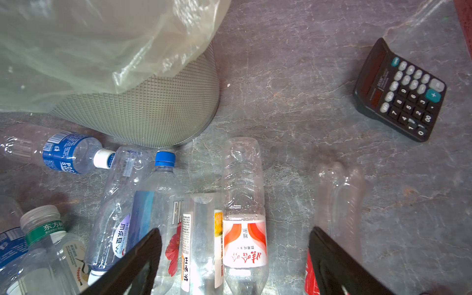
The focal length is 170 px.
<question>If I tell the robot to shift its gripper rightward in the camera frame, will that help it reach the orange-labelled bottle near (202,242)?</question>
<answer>no</answer>
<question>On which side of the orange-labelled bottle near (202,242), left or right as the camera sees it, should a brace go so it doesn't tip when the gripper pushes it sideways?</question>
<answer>left</answer>
